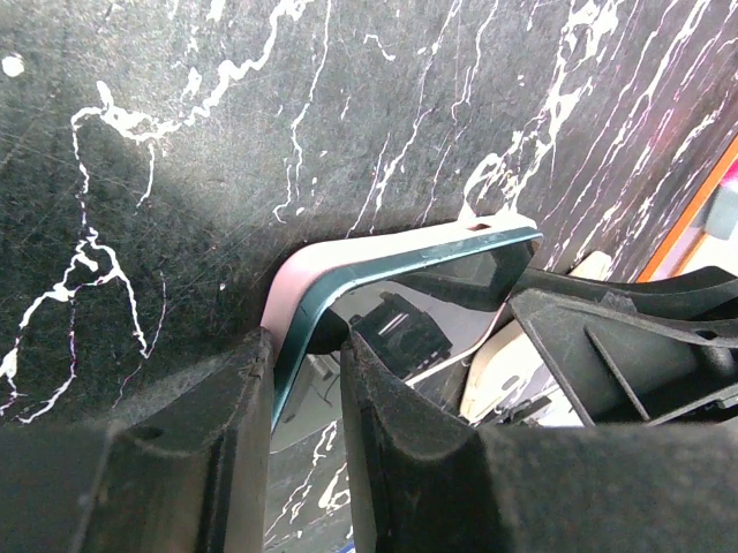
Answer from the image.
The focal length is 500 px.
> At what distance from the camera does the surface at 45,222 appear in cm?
Its depth is about 8.8 centimetres.
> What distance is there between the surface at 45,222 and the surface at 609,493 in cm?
Straight line: 9.7 centimetres.
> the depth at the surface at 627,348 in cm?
Its depth is about 23.0 centimetres.
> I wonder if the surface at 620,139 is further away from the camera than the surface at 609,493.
yes
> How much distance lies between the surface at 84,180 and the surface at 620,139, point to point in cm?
About 28.8 centimetres apart.
